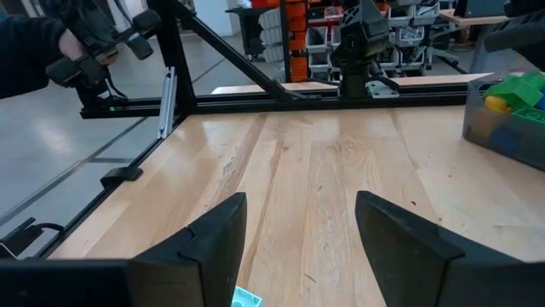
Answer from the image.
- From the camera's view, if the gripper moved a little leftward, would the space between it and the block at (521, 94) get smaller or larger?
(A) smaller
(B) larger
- (B)
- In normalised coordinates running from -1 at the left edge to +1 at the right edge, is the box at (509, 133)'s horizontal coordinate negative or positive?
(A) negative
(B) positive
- (B)
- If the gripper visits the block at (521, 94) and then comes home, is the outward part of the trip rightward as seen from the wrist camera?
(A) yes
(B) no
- (A)
